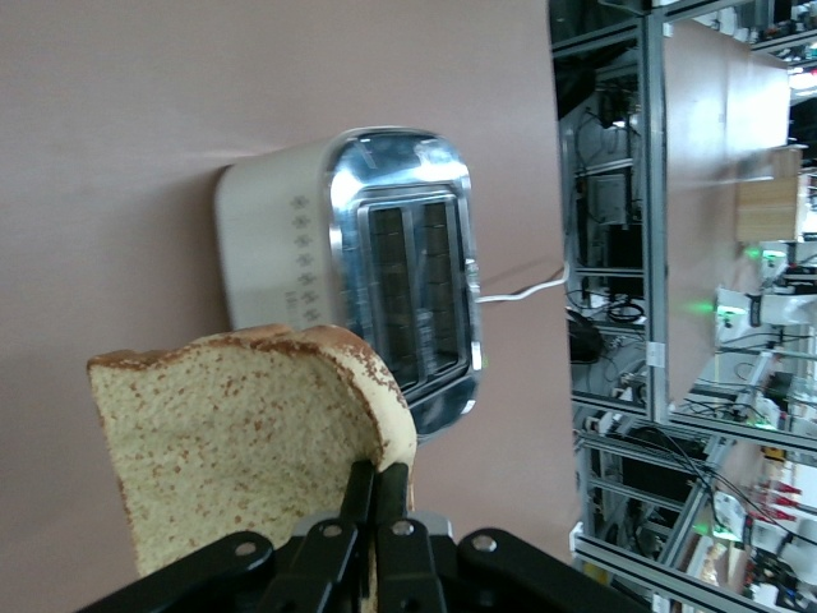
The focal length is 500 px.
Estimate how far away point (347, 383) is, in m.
0.153
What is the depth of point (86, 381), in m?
0.380
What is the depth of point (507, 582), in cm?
9.7
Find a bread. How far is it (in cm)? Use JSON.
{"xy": [236, 431], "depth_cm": 16.9}
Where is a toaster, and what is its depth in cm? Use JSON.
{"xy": [345, 230], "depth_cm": 32.6}
